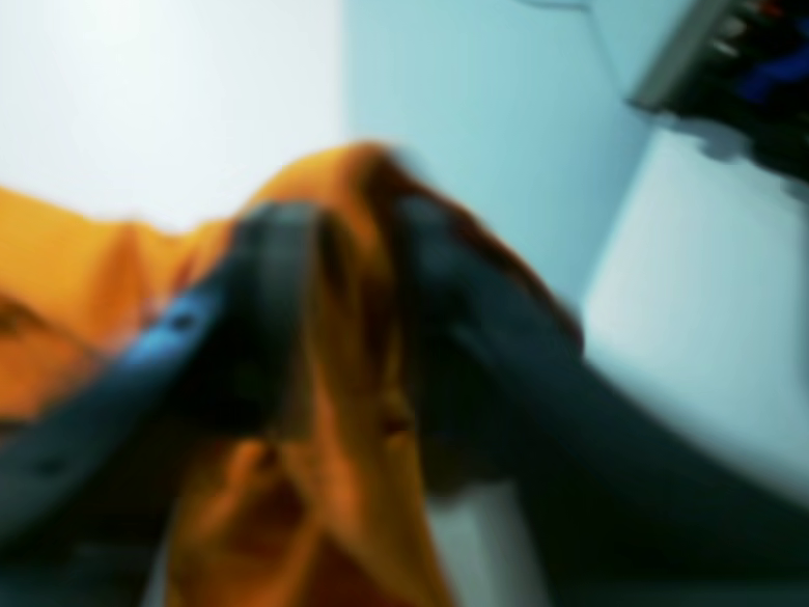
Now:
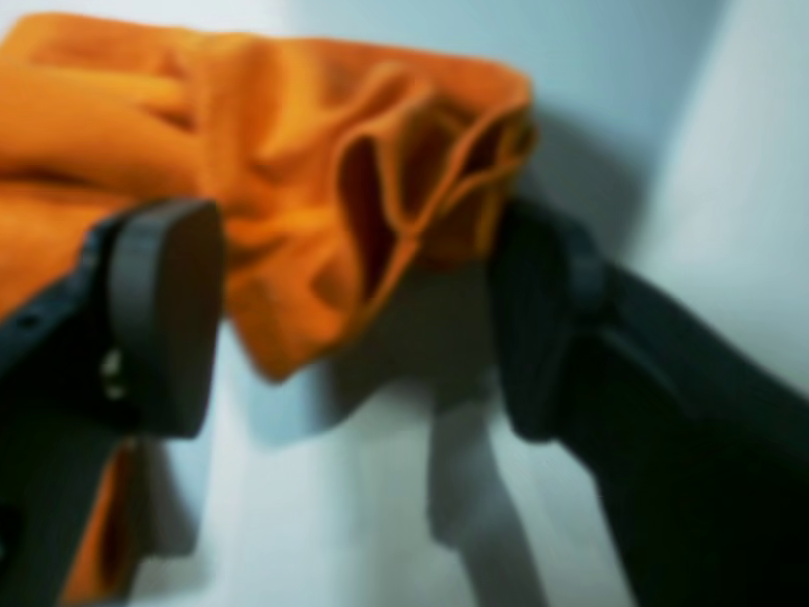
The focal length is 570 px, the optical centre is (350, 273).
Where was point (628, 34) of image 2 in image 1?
[548, 270]
